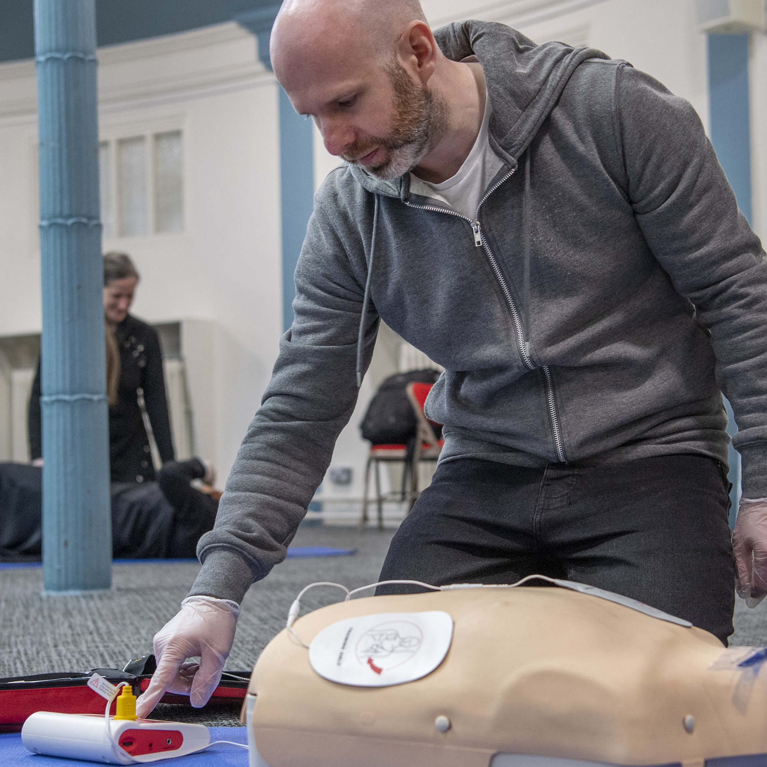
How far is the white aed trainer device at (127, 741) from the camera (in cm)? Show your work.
Opposite edges: (22, 732), (207, 746)
Physical size ≈ 19.4 cm
Size in the image = sqrt((207 - 22)^2 + (746 - 732)^2) = 186 px
Focal length ≈ 1250 px
Distance = focal length * physical size / size in the image = 1250 * 19.4 / 186 = 130.4 cm
